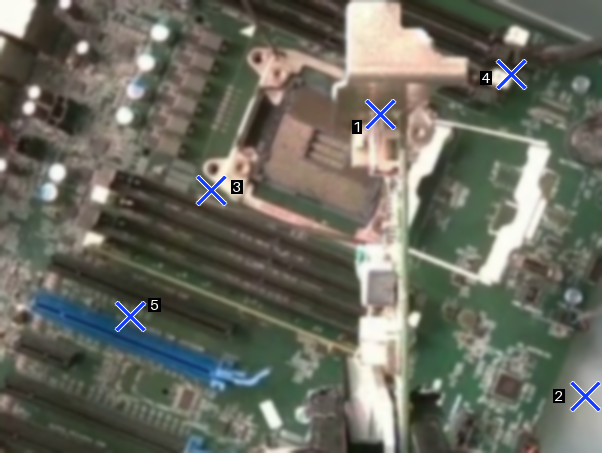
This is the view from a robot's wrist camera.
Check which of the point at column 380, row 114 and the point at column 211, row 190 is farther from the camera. Looks like the point at column 211, row 190.
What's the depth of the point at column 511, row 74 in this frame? Its depth is about 10.6 inches.
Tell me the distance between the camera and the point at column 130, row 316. That's 11.7 inches.
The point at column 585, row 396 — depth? The camera is 12.1 inches from the point at column 585, row 396.
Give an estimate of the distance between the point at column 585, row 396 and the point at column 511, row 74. Somewhere around 6.6 inches.
